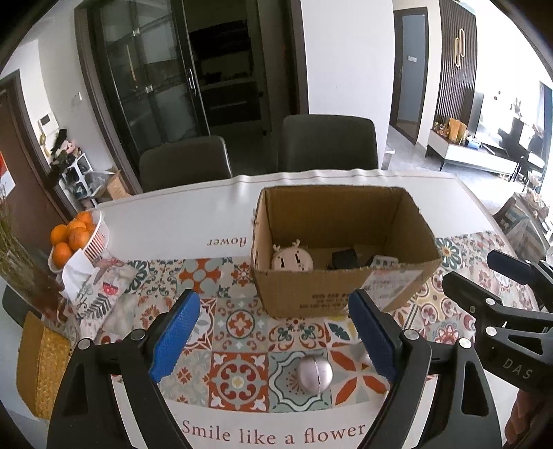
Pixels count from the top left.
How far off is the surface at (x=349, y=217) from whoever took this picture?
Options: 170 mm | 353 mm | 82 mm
353 mm
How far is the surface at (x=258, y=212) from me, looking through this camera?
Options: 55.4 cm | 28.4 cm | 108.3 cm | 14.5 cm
28.4 cm
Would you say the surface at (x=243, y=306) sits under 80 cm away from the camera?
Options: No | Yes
Yes
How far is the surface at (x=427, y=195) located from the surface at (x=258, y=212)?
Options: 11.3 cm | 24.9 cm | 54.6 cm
54.6 cm
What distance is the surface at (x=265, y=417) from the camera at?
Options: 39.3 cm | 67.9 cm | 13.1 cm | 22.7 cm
22.7 cm
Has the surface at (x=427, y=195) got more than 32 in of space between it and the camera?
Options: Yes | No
No
